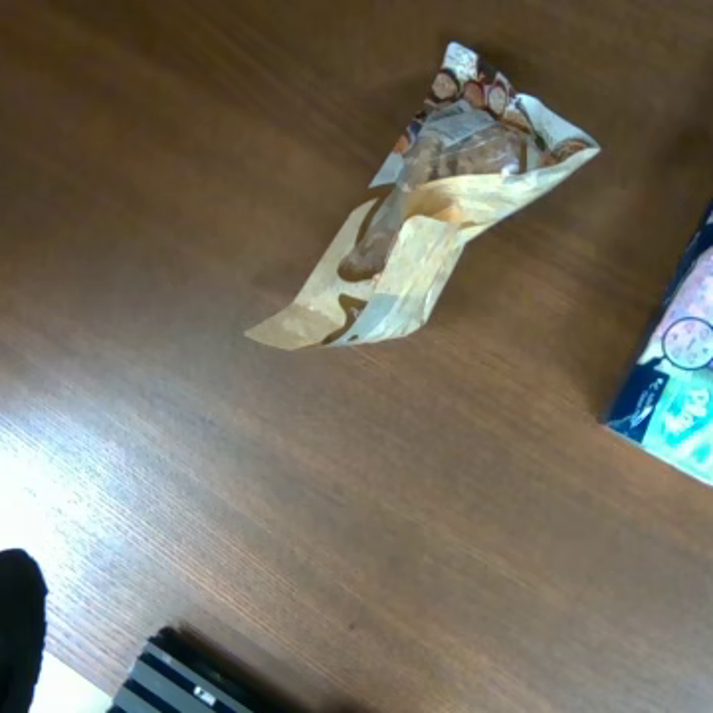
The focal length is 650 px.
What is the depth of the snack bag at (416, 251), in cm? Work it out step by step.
Real size ~ 16.5 cm
Edge pixels: (352, 343), (526, 95)
Size in pixels = sqrt((526 - 352)**2 + (343 - 95)**2) = 303 px
Depth = focal length * real size / size in pixels = 650 * 16.5 / 303 = 35.4 cm
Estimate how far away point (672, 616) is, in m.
0.38
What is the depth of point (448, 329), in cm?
40.1
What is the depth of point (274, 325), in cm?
38.2
